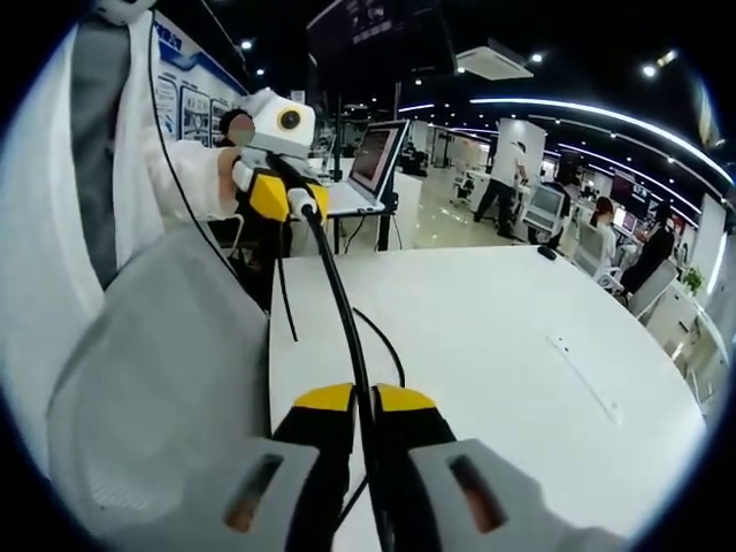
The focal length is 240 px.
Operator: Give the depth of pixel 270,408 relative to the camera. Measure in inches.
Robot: ~11.3 in
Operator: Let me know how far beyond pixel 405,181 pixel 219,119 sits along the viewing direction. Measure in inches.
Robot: ~17.8 in
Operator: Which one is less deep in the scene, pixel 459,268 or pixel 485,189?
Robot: Pixel 459,268
